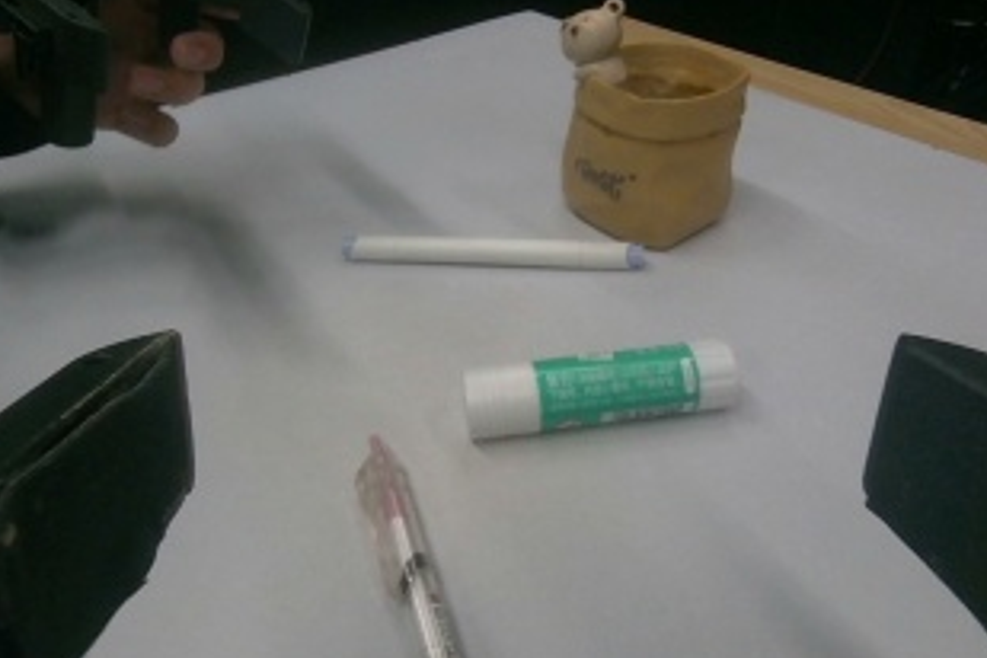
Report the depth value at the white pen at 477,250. Approx. 13.2 in
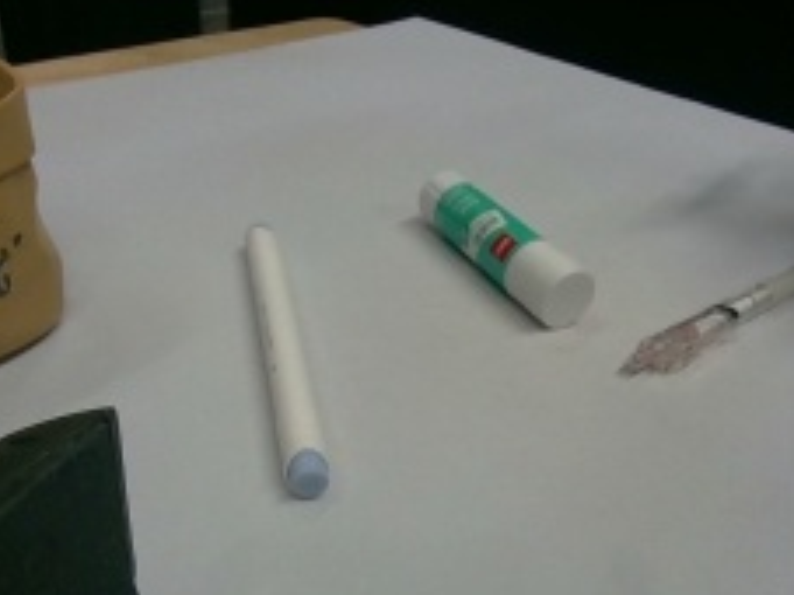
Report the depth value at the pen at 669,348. Approx. 11.4 in
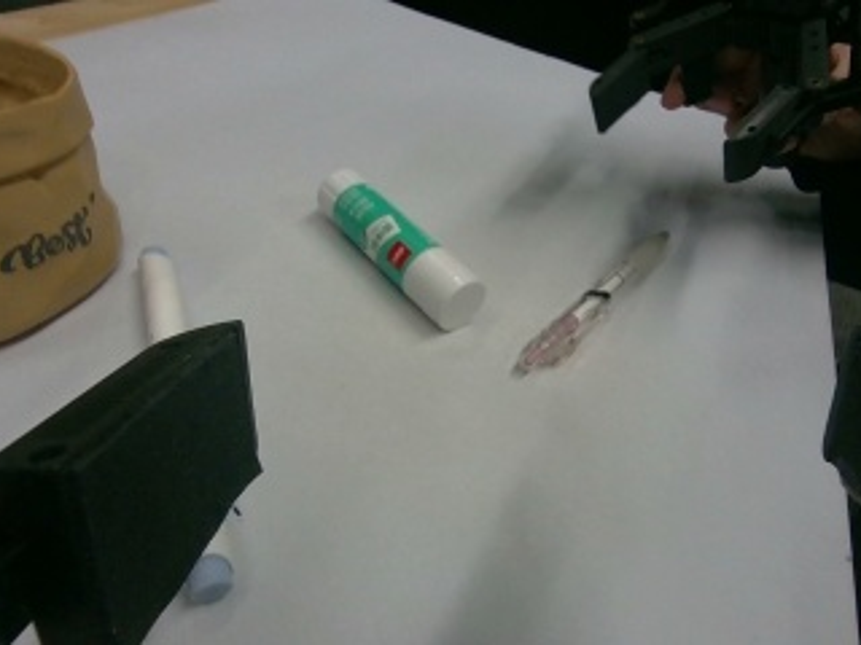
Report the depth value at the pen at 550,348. Approx. 9.8 in
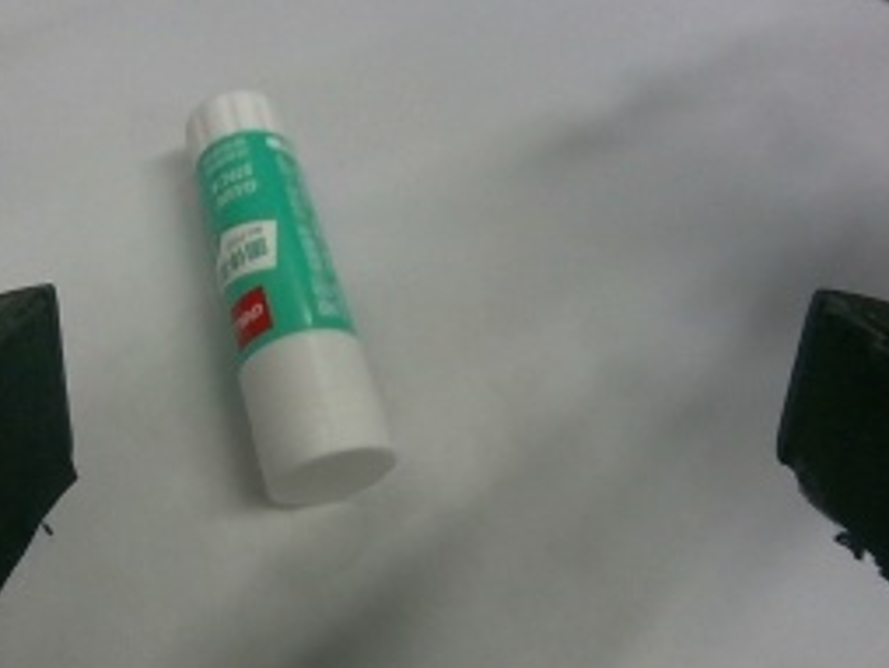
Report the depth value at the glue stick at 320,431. Approx. 5.3 in
